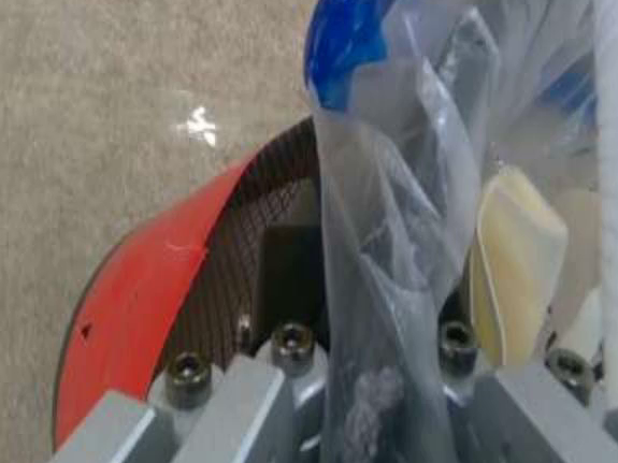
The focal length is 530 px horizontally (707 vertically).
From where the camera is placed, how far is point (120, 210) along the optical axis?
438mm

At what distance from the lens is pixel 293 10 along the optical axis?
0.578 metres

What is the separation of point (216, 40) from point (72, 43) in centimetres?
13.6

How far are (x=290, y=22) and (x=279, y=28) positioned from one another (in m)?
0.017

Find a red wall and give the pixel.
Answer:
[131, 294]

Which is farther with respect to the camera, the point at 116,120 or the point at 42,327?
the point at 116,120

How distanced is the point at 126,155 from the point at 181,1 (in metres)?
0.143

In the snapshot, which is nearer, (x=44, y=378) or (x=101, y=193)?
(x=44, y=378)

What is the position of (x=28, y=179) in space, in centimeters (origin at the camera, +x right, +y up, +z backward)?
(-22.4, 3.1, -41.3)

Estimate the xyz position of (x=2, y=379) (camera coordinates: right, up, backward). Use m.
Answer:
(-0.219, -0.080, -0.370)

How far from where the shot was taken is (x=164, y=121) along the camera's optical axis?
47.7 cm

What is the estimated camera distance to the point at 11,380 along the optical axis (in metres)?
0.372

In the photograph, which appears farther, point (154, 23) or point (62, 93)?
point (154, 23)

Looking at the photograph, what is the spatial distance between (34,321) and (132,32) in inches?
8.61

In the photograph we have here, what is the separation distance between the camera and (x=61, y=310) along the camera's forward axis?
0.399 metres

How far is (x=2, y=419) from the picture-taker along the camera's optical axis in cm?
36.4

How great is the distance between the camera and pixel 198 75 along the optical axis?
50.5cm

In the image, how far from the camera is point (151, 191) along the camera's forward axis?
0.455 meters
